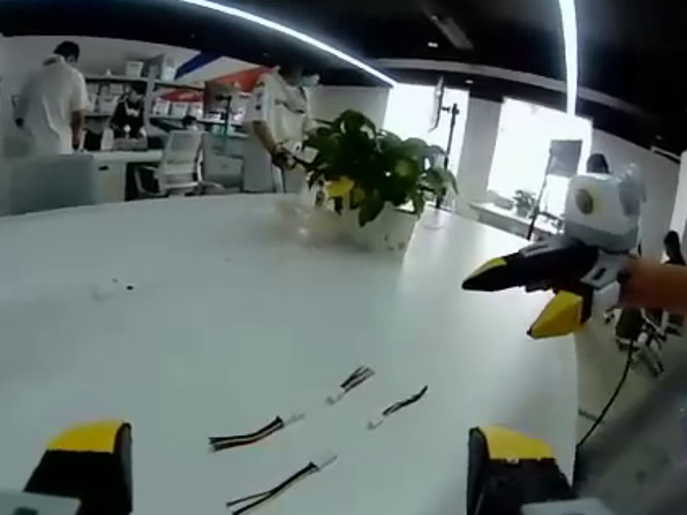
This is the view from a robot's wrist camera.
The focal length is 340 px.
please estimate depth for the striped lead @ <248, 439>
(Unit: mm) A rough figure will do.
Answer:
240
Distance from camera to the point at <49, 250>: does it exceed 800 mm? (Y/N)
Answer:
N
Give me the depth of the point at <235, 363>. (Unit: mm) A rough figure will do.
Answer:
331
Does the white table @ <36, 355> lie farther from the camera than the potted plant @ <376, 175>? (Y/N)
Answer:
N
